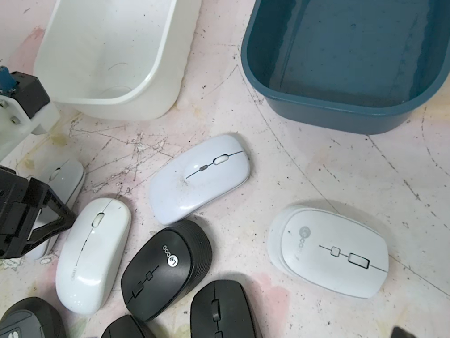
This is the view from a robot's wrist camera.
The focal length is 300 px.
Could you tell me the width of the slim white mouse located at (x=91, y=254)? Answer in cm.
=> 5.8 cm
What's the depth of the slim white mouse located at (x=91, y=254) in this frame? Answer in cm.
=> 29.6 cm
